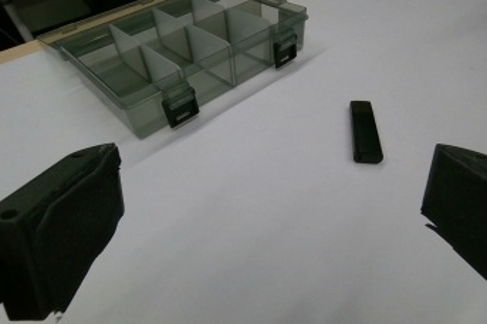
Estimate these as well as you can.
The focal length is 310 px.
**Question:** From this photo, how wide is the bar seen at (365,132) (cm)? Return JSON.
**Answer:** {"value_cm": 1.7}

